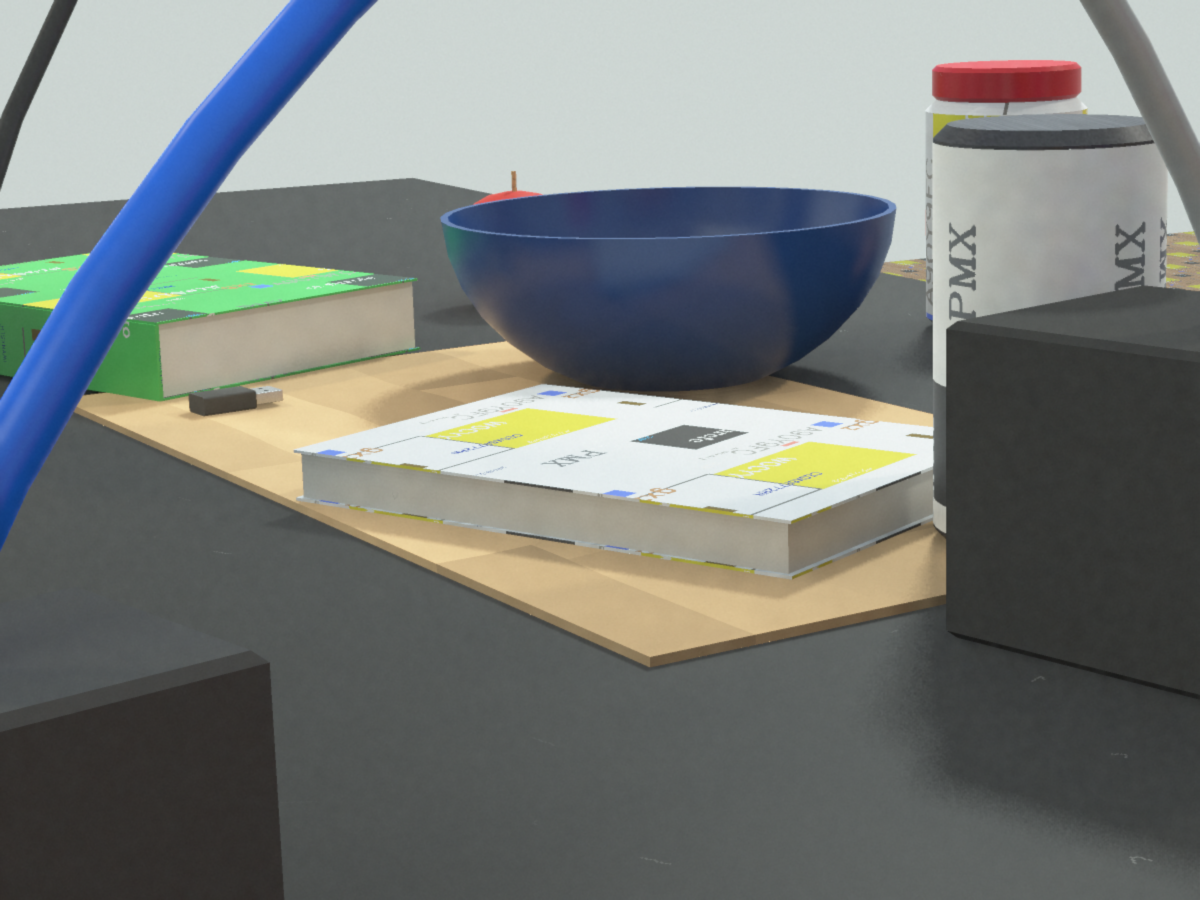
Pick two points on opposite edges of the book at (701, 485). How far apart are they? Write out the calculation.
Real size ≈ 20.4 cm
Endpoints: (317, 443), (932, 511)
Apparent size = √((932 − 317)² + (511 − 443)²) = 619 px
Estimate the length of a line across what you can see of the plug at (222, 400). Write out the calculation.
Real size ≈ 3.7 cm
Endpoints: (189, 405), (282, 392)
Apparent size = √((282 − 189)² + (405 − 392)²) = 94 px
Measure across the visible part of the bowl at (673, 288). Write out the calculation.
Real size ≈ 16.1 cm
Endpoints: (466, 294), (873, 284)
Apparent size = √((873 − 466)² + (294 − 284)²) = 407 px
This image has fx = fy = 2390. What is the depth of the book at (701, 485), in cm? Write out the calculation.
Depth = focal length × real size / apparent size = 2390 × 20.4 / 619 = 78.8 cm
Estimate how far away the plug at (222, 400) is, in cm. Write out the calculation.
Depth = focal length × real size / apparent size = 2390 × 3.7 / 94 = 94.1 cm
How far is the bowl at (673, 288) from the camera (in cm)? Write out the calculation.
Depth = focal length × real size / apparent size = 2390 × 16.1 / 407 = 94.5 cm
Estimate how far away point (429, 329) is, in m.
1.140
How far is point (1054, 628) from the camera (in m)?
0.591
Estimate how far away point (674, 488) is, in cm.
70.9
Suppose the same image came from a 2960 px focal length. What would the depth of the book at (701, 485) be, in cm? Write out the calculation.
Depth = focal length × real size / apparent size = 2960 × 20.4 / 619 = 97.6 cm
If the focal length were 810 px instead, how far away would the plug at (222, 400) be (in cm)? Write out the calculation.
Depth = focal length × real size / apparent size = 810 × 3.7 / 94 = 31.9 cm
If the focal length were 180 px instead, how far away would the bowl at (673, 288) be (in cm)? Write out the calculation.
Depth = focal length × real size / apparent size = 180 × 16.1 / 407 = 7.1 cm
